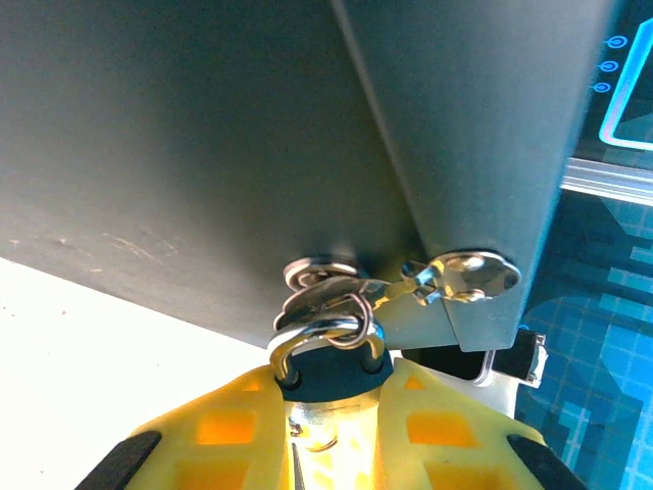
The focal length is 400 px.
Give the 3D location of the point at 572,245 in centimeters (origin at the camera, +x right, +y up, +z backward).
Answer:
(39.9, -0.2, -63.7)

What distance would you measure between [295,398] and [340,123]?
0.180ft

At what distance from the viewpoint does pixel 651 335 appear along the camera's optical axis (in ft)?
1.841

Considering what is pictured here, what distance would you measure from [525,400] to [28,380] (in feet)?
2.116

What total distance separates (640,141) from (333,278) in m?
0.674

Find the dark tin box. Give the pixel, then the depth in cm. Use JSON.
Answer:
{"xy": [204, 133], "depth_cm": 4.3}

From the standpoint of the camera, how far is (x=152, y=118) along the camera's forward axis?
42 millimetres

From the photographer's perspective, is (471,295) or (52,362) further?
(52,362)

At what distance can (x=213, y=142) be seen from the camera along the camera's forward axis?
4.4cm

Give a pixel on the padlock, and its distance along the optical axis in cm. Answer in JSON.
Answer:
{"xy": [328, 365], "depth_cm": 7.9}

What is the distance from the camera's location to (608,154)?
0.602 metres

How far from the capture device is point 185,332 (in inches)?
6.95

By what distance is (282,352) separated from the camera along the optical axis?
70 millimetres

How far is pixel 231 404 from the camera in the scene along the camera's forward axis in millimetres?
72

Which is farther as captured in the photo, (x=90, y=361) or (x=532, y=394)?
(x=532, y=394)

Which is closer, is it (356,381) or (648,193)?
(356,381)

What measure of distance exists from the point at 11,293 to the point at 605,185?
749 millimetres

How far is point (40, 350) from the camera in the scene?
0.125 meters

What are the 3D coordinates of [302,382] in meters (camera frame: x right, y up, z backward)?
(-0.005, -0.027, -0.079)
